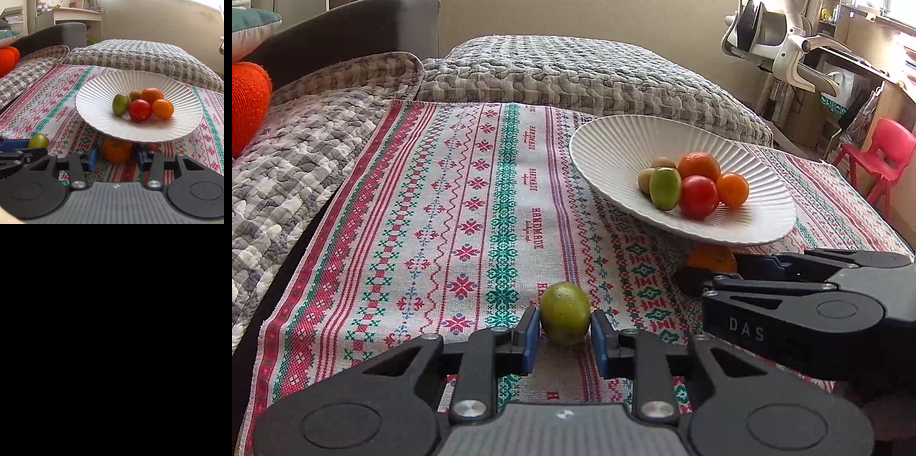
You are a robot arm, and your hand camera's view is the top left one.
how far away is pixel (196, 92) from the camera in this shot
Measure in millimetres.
The depth is 294 mm.
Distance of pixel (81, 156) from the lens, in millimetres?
Pixel (81, 156) sits about 95 mm away.
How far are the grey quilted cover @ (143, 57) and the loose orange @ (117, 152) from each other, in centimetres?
Estimated: 33.4 cm.
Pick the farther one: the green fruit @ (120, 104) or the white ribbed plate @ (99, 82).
My answer is the white ribbed plate.
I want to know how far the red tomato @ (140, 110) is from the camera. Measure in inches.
I'd say 7.3 in.
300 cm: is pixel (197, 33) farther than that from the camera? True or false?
False
